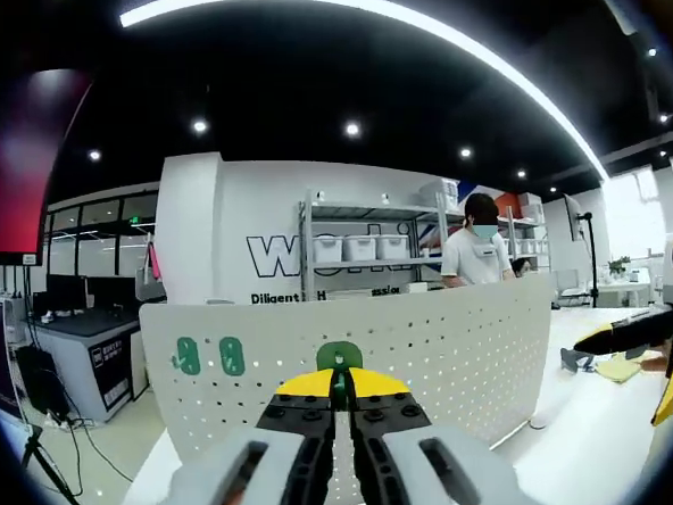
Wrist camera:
1. Would you say the small green hook at (338, 357) lies more than 0.082 m from where the camera is?
Yes
2. Would you say the person at (476, 255) lies more than 1 m from where the camera is?
Yes
3. Would you say the white perforated mounting plate at (422, 342) lies more than 0.12 m from where the camera is?
Yes
4. Would you say point (377, 57) lies more than 1 m from where the camera is?
Yes
